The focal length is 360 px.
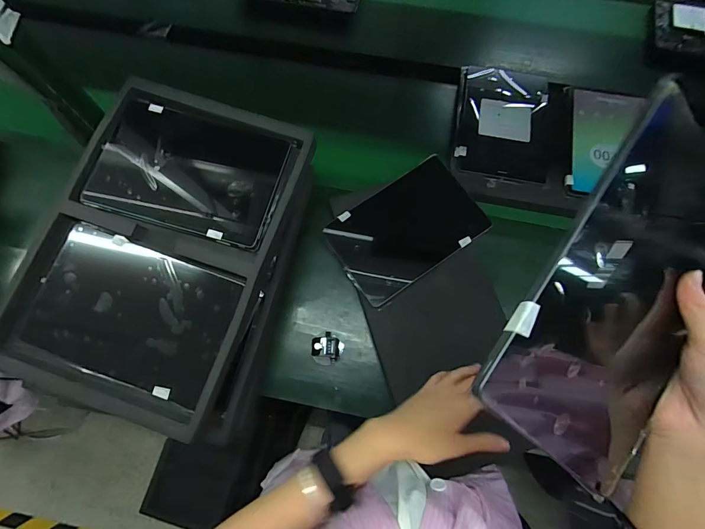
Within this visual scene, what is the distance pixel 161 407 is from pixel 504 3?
4.117ft

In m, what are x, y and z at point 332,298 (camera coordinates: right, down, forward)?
(-0.035, 0.061, 0.635)

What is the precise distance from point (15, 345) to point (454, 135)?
0.786 m

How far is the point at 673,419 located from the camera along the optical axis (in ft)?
0.871

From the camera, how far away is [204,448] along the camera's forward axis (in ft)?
3.353

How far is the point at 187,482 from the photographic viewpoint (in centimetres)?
100.7

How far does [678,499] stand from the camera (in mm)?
269

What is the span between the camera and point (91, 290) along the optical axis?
1.555 feet

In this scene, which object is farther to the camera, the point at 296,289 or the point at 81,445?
the point at 81,445

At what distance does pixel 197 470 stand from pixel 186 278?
0.807 metres

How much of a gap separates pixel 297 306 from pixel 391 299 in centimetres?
16.9

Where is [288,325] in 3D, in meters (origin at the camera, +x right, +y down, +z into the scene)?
(-0.112, 0.107, 0.628)

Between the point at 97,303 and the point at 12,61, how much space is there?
0.330 m

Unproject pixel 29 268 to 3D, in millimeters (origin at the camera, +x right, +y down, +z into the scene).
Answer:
(-425, 5, 470)

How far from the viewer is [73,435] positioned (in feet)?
4.071

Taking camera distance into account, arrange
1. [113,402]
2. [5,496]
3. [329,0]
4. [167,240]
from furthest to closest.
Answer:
[5,496], [329,0], [167,240], [113,402]

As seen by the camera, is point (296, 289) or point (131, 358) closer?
point (131, 358)

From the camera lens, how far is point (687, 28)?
890mm

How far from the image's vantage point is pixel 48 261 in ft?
1.576

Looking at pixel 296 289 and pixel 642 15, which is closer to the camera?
pixel 296 289

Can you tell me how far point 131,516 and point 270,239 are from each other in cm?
124.5

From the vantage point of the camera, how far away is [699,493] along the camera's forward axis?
26.3cm

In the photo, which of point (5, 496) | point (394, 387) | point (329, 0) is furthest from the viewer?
point (5, 496)
